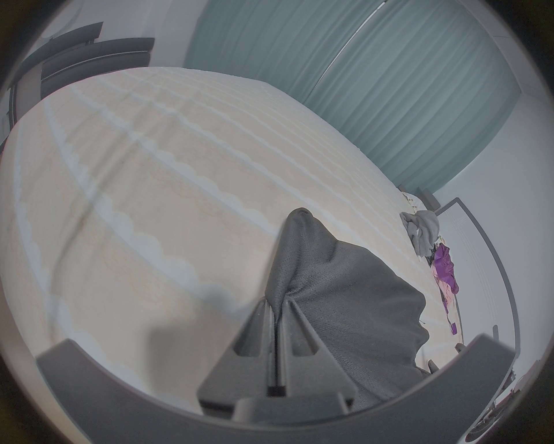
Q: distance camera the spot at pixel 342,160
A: Estimated at 427 mm.
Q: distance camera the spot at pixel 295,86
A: Estimated at 1051 mm.
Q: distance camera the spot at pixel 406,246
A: Estimated at 351 mm.
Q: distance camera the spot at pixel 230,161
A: Estimated at 168 mm.
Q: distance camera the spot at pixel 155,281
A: Estimated at 73 mm.
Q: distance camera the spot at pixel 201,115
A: Estimated at 192 mm.
